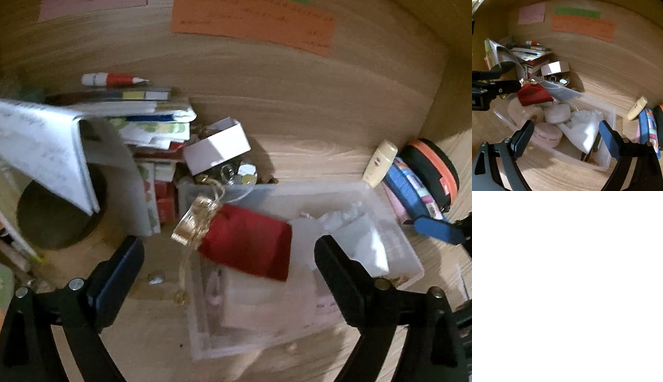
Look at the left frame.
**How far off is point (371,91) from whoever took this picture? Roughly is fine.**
It's roughly 29 cm from the lens.

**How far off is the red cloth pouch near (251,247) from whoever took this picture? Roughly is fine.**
It's roughly 17 cm from the lens.

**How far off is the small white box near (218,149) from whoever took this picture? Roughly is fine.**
It's roughly 24 cm from the lens.

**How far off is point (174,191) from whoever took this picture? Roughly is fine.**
It's roughly 24 cm from the lens.

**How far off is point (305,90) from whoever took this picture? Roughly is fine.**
It's roughly 28 cm from the lens.

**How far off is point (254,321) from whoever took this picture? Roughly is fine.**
It's roughly 14 cm from the lens.

